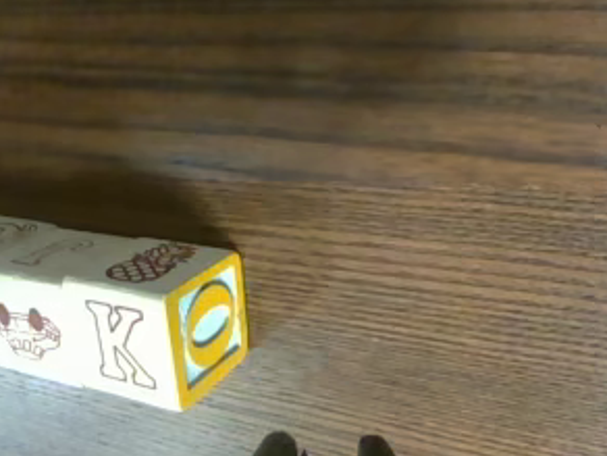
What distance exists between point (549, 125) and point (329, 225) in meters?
0.05

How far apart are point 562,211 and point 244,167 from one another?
7.3cm

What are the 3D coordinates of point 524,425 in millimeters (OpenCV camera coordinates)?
(50, 44, 150)

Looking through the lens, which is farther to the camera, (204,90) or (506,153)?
(204,90)

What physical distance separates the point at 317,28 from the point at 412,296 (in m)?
0.06

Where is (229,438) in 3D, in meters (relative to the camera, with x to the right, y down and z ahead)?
(-0.021, 0.060, 0.194)

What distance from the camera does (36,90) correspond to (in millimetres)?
186

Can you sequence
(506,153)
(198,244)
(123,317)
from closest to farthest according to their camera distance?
1. (506,153)
2. (123,317)
3. (198,244)

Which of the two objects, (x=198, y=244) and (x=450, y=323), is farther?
(x=198, y=244)

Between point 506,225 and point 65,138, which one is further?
point 65,138

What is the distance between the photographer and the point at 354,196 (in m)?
0.15

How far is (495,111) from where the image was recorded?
0.432 feet

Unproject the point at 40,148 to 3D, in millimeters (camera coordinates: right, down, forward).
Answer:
(-74, -22, 193)

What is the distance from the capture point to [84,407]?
22.0cm

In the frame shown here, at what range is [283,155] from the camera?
157 millimetres

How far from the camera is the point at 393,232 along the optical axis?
0.15m

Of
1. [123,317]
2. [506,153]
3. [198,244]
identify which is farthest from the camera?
[198,244]

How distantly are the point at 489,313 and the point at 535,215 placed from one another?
0.02 m

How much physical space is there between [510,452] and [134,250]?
0.10 m

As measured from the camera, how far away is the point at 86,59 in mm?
175

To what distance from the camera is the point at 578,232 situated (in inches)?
5.17

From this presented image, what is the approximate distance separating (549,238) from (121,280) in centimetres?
9.5

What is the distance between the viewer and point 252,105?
156 millimetres
